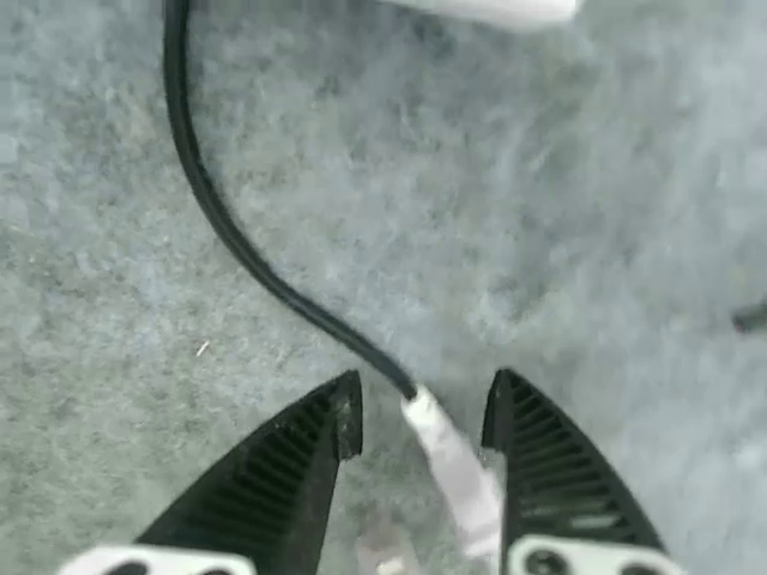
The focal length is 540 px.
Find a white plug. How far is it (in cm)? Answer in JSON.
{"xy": [470, 488], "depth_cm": 13.6}
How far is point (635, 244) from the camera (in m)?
0.12
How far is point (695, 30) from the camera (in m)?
0.10
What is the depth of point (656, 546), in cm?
7.6
